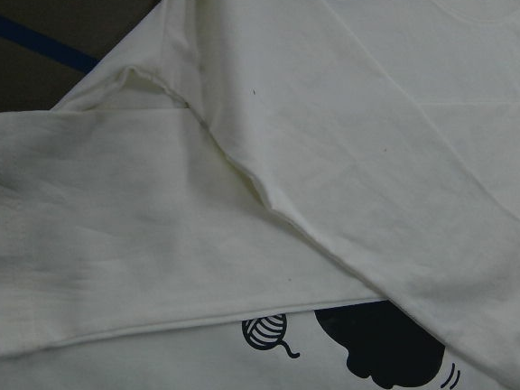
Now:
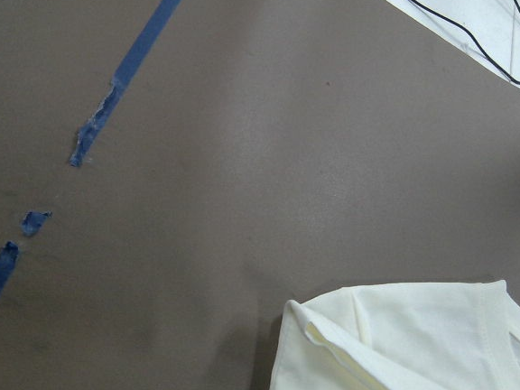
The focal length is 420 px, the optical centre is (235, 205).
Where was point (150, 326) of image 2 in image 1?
out of view
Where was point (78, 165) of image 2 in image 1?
out of view
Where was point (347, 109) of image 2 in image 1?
out of view
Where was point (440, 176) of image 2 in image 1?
out of view
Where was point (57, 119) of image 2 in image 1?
out of view
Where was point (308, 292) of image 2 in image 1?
out of view
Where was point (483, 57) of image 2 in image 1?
out of view
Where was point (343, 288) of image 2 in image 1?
out of view
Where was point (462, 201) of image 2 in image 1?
out of view
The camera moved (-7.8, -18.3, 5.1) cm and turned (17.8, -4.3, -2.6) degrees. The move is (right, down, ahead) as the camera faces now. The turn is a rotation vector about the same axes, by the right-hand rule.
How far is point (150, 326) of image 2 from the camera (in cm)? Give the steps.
Match in image 1: out of view, so can't triangulate
Estimated depth ≈ 20.8 cm
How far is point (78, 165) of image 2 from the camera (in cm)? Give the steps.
Match in image 1: out of view, so can't triangulate
Estimated depth ≈ 21.9 cm
